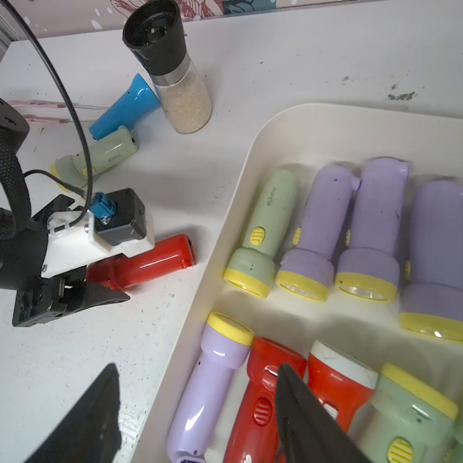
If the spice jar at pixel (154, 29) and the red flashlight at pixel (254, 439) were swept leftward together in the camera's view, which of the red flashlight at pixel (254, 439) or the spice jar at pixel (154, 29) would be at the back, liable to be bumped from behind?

the red flashlight

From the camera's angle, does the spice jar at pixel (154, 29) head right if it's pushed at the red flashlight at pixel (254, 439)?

yes

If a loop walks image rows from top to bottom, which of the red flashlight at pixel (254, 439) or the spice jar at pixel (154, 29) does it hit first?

the spice jar

